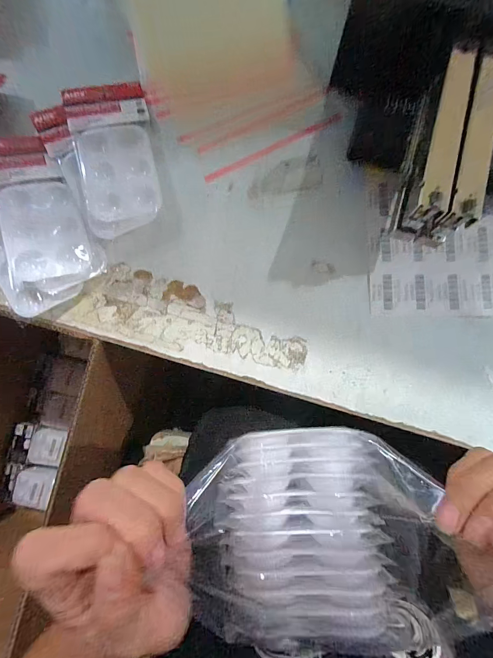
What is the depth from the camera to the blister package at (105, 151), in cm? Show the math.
Opposite edges: (93, 86), (117, 238)
Real size across the view ~ 19.4 cm
Size in pixels = sqrt((117 - 93)**2 + (238 - 86)**2) = 154 px
Focal length ~ 310 px
Distance from the camera = focal length * real size / size in pixels = 310 * 19.4 / 154 = 39.1 cm
